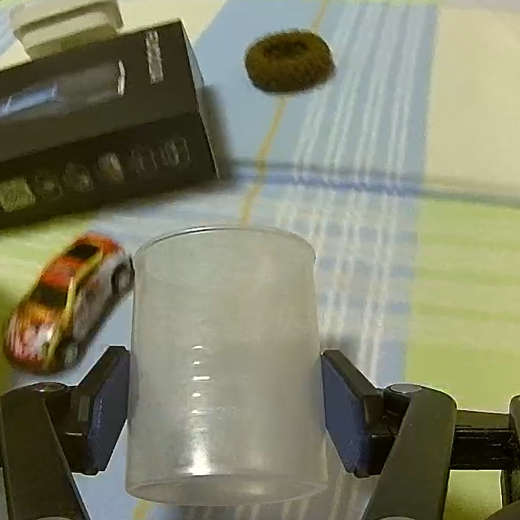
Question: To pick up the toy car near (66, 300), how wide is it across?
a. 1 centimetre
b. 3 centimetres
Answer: b

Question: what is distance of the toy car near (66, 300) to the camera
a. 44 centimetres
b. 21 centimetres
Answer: b

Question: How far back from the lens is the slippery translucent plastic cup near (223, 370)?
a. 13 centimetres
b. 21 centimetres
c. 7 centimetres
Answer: a

